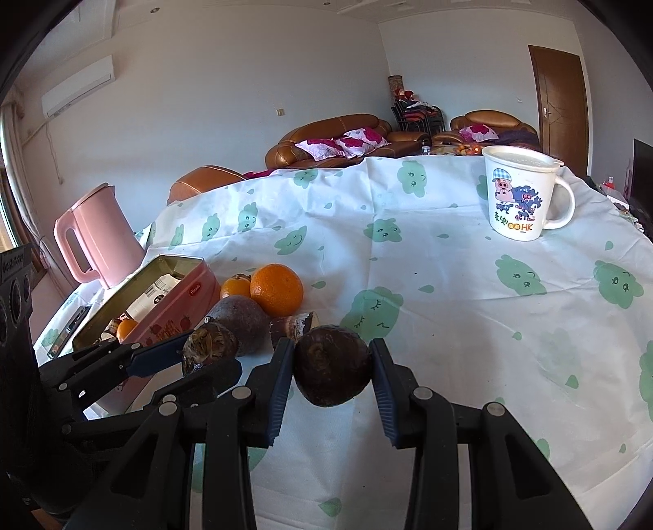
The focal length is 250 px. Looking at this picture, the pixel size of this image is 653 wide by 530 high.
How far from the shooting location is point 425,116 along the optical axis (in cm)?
306.1

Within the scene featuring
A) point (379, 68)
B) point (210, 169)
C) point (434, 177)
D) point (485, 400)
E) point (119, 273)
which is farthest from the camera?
point (379, 68)

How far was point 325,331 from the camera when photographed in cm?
11.5

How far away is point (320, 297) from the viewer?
0.232 metres

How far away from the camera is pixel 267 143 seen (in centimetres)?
253.0

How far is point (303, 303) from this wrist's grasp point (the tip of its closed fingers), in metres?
0.106

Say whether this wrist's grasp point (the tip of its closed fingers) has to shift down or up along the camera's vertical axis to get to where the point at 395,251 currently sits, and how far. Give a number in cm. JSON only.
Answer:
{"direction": "up", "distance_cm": 6.8}

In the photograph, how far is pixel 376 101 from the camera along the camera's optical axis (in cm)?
334.9

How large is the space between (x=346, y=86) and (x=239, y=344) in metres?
4.024

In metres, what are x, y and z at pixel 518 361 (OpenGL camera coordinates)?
(0.130, -0.056, -0.129)

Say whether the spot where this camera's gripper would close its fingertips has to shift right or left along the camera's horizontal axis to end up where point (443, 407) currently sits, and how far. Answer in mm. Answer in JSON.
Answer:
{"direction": "right", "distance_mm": 36}

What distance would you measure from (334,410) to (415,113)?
4276 mm

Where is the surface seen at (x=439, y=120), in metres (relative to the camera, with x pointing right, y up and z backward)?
(1.814, 2.641, -3.208)

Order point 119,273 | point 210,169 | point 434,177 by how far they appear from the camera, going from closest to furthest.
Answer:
point 434,177 < point 119,273 < point 210,169

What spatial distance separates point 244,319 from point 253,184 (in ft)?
1.132

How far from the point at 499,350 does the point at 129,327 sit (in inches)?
14.06

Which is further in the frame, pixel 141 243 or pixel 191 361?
pixel 141 243

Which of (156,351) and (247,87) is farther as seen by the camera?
(247,87)

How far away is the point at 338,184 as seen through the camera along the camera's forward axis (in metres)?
0.369

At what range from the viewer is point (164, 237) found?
1.586ft

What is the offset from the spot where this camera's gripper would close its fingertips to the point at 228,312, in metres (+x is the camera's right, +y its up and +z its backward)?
(-0.075, 0.013, -0.043)

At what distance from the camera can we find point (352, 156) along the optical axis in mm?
2408

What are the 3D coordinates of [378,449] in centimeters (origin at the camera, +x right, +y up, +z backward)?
(2.8, -9.4, -11.5)

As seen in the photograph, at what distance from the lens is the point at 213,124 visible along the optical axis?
6.668ft

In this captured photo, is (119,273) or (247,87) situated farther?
(247,87)

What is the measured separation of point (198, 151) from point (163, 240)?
219.5cm

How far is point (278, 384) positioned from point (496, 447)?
77 millimetres
